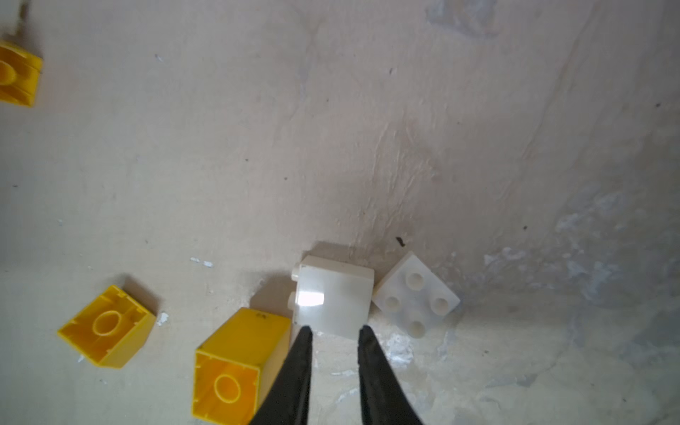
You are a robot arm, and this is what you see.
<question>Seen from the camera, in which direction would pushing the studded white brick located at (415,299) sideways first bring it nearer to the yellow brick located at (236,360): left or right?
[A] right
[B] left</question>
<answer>[B]</answer>
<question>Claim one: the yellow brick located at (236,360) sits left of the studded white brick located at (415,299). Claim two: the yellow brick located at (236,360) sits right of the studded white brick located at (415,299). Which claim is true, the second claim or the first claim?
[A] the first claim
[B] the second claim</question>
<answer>[A]</answer>
